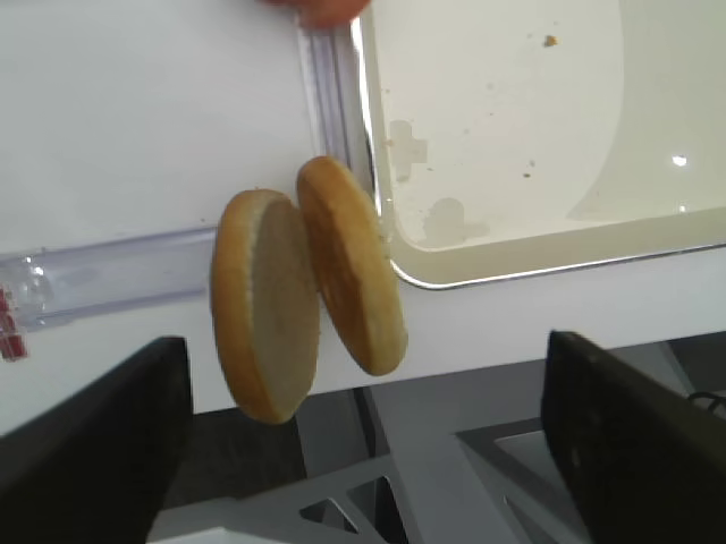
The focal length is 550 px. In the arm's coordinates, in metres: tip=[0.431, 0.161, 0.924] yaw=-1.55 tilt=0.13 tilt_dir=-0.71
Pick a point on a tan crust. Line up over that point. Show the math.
Tan crust: pixel (354, 272)
Where the gripper would land: (347, 275)
Gap right in the image ~ 0.002 m
Gap up in the image ~ 0.001 m
Image right, in the arm's axes = (cos(yaw), sin(yaw)) = (cos(-1.55), sin(-1.55)) = (0.021, -1.000)
Image up, in the arm's axes = (-sin(yaw), cos(yaw)) = (1.000, 0.021)
Move = gap right * image right + gap up * image up = 0.002 * (0.021, -1.000) + 0.001 * (1.000, 0.021) = (0.001, -0.002) m
New position = tip + move = (0.431, 0.161) + (0.001, -0.002) = (0.432, 0.159) m
Distance to move = sqrt(0.001**2 + (-0.002)**2) = 0.002 m
Already lined up (within 0.02 m)? 0.002 < 0.02, so yes
